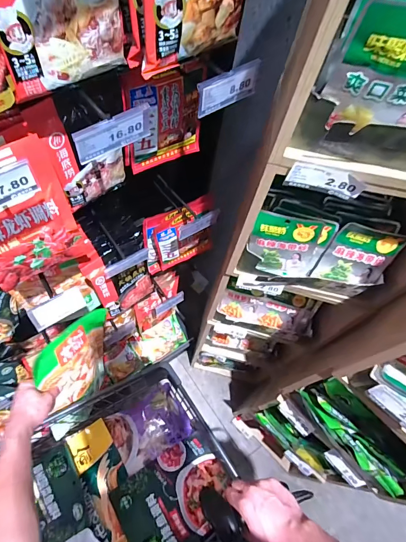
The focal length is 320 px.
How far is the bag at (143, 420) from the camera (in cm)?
84.4
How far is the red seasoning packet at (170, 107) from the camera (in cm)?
60.7
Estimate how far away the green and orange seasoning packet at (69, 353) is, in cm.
70.8
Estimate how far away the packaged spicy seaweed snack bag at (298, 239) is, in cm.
56.5
